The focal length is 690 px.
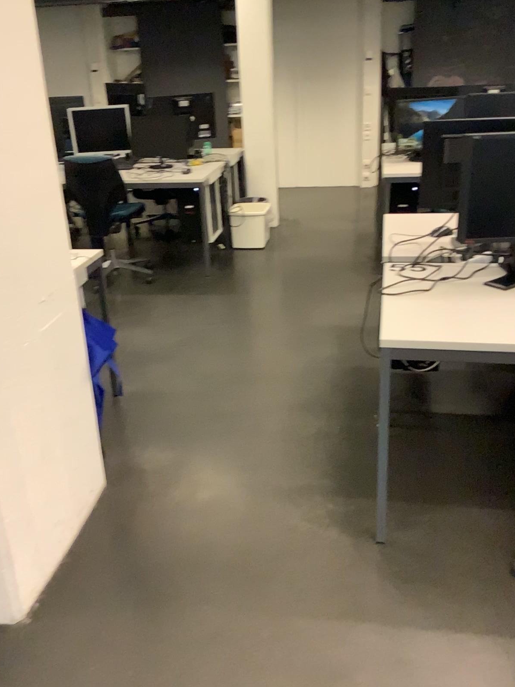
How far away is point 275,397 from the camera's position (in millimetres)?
3278

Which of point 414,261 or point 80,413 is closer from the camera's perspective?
point 80,413

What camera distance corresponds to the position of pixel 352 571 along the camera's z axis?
2.17 m

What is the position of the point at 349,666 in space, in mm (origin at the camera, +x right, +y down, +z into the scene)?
(245, 853, 1845)

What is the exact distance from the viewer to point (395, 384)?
3.30m

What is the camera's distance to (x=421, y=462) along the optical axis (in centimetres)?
270

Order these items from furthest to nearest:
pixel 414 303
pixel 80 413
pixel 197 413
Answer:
pixel 197 413 → pixel 80 413 → pixel 414 303

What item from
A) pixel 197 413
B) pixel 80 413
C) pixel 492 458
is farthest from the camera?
pixel 197 413

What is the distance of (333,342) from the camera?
3832 millimetres

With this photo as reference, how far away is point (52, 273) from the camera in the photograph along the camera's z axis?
215cm

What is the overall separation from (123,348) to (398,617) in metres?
2.33

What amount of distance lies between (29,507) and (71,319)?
2.07ft

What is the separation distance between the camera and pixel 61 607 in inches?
82.1

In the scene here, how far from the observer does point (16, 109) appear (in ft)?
6.24

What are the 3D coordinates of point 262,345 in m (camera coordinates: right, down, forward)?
(0.03, 0.01, 3.84)

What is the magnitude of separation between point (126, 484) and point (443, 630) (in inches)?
50.5

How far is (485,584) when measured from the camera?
2.09 metres

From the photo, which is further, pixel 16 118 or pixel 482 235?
pixel 482 235

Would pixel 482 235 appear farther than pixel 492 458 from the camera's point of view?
No

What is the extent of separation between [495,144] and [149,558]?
5.98 ft

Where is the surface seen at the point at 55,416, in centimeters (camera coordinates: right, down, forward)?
(-65, 23, 222)

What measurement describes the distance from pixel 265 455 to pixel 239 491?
0.86 feet

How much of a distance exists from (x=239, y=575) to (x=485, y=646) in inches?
29.2
